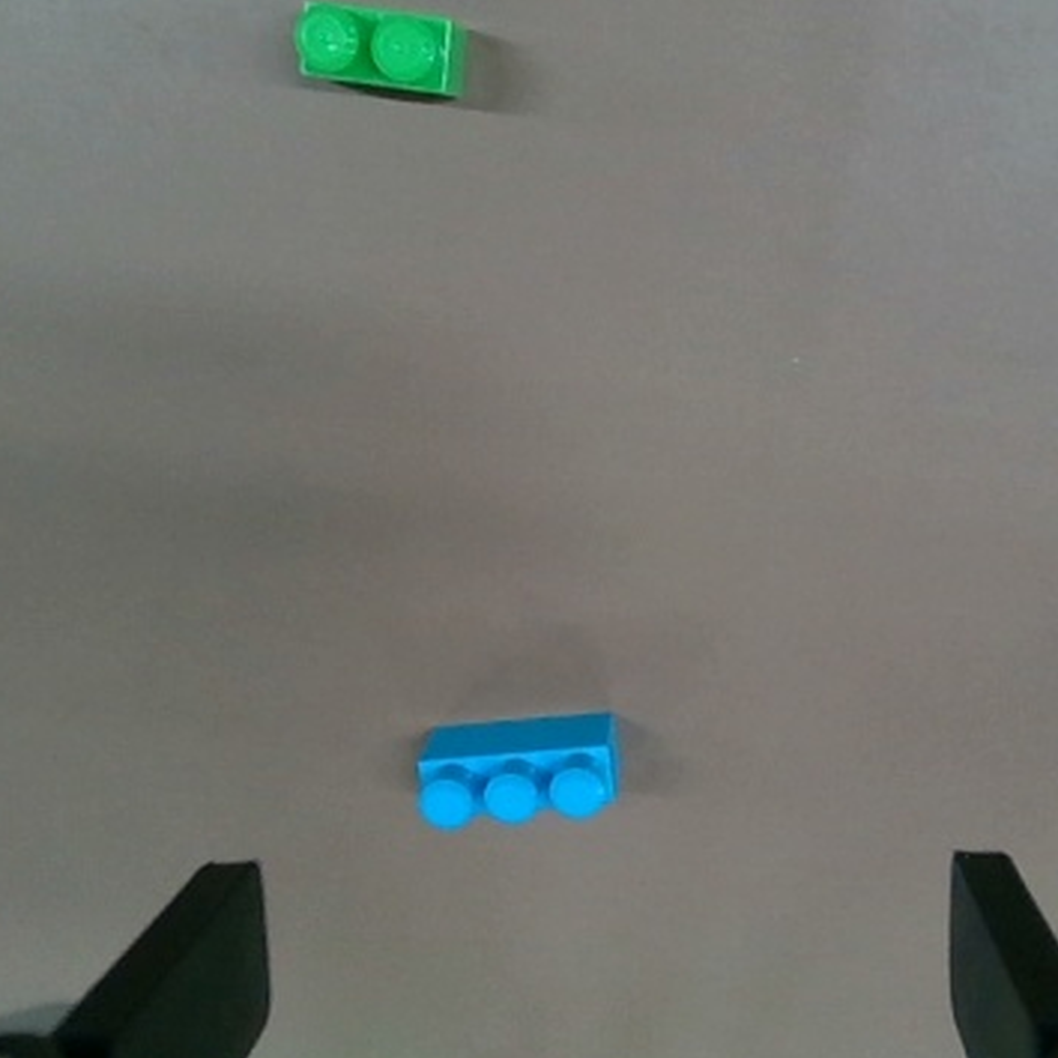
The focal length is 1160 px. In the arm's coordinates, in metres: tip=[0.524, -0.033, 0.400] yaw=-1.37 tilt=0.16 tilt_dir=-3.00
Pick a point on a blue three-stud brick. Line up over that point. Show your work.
Blue three-stud brick: at (521, 775)
Spot straight below the gripper: (673, 362)
Offset right in the picture ≈ -0.078 m
Offset up in the picture ≈ -0.197 m
Picture right, in the arm's axes = (cos(yaw), sin(yaw)) = (cos(-1.37), sin(-1.37)) = (0.199, -0.980)
Picture up, in the arm's axes = (-sin(yaw), cos(yaw)) = (0.980, 0.199)
Move = offset right × picture right + offset up × picture up = -0.078 × (0.199, -0.980) + (-0.197) × (0.980, 0.199) = (-0.209, 0.037) m
New position = tip + move = (0.524, -0.033) + (-0.209, 0.037) = (0.315, 0.004) m
Distance to move = √((-0.209)² + 0.037²) = 0.212 m
Already lined up (within 0.02 m)? 0.212 ≥ 0.02, so no
